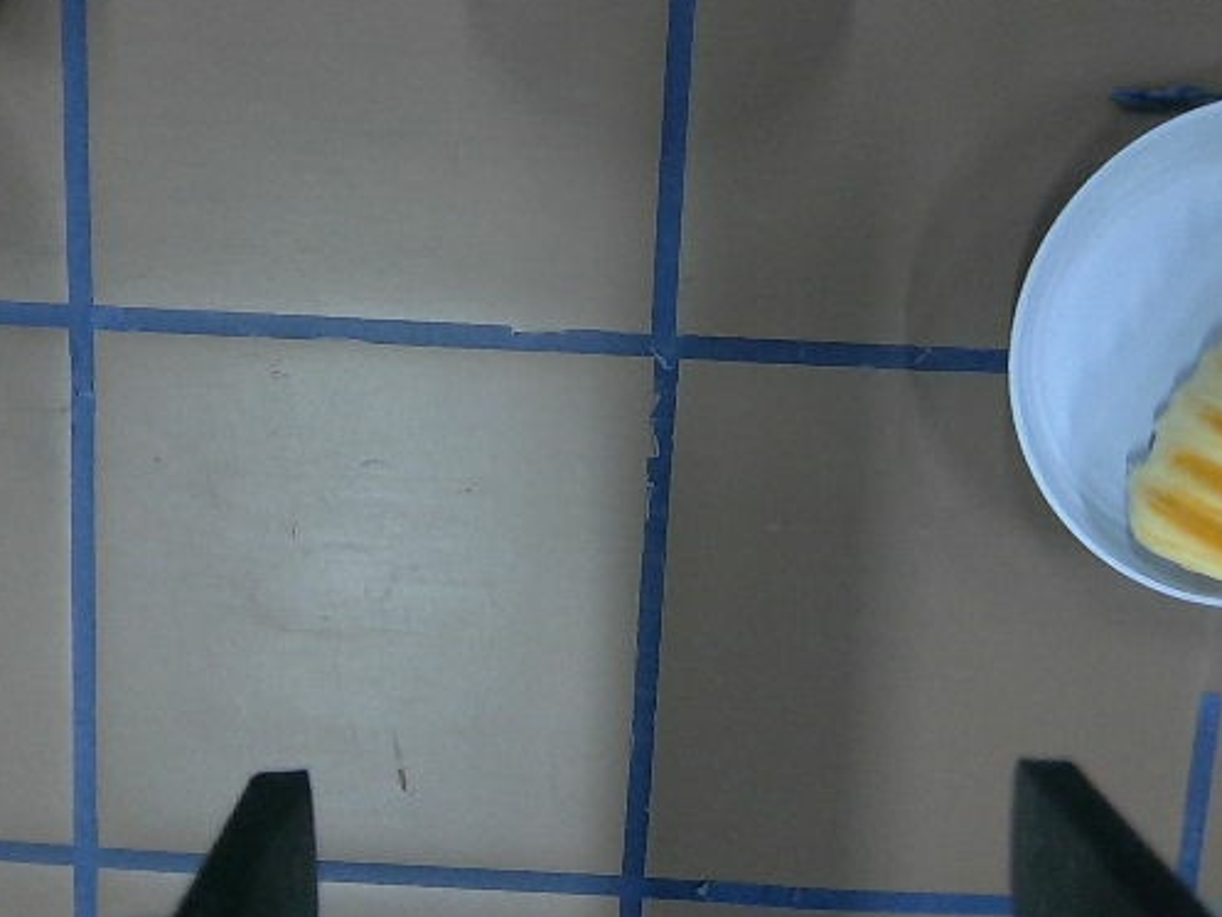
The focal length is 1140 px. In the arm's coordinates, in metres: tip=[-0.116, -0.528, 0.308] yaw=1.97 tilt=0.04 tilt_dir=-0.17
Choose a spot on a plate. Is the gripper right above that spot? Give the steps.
Plate: pixel (1159, 251)
Where the gripper would land: (612, 415)
Offset right in the picture ~ 0.219 m
Offset up in the picture ~ 0.066 m
Picture right, in the arm's axes = (cos(yaw), sin(yaw)) = (cos(1.97), sin(1.97)) = (-0.389, 0.921)
Picture up, in the arm's axes = (-sin(yaw), cos(yaw)) = (-0.921, -0.389)
Move = offset right * picture right + offset up * picture up = 0.219 * (-0.389, 0.921) + 0.066 * (-0.921, -0.389) = (-0.146, 0.176) m
Target = tip + move = (-0.116, -0.528) + (-0.146, 0.176) = (-0.262, -0.352) m
Distance to move = sqrt((-0.146)**2 + 0.176**2) = 0.229 m
Lined up (within 0.02 m)? 0.229 >= 0.02, so no
